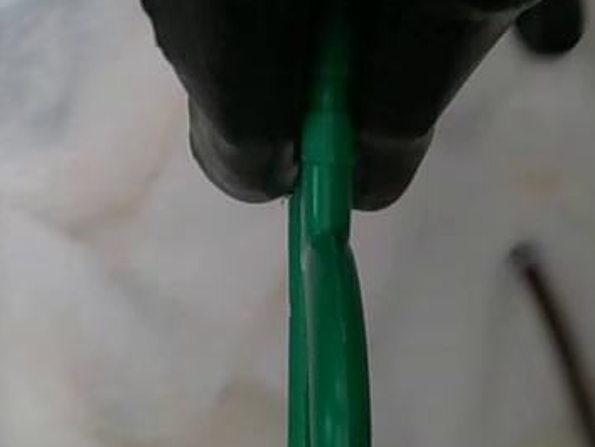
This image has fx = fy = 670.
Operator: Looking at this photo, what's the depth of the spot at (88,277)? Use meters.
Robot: 0.59 meters.
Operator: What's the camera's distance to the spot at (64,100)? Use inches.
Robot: 23 inches.
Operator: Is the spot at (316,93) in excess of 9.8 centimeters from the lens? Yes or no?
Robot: No.
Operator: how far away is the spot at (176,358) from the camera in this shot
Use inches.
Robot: 24 inches.
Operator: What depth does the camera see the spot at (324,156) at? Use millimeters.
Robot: 68 millimeters.
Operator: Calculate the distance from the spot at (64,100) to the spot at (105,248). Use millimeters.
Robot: 133 millimeters.
